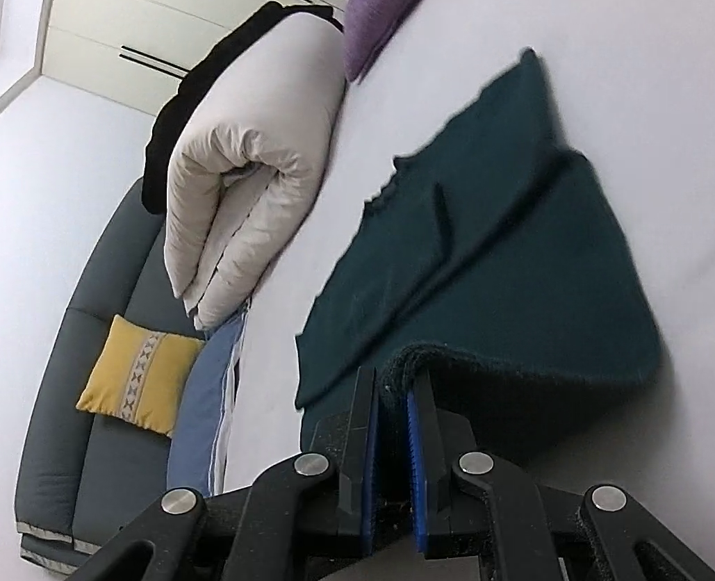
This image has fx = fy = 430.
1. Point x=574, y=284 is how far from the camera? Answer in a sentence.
The photo places point x=574, y=284 at a depth of 28.3 cm.
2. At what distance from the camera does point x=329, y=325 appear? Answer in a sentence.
Point x=329, y=325 lies at roughly 66.6 cm from the camera.
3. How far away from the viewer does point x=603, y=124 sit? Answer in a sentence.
Looking through the camera, point x=603, y=124 is about 29.6 cm away.
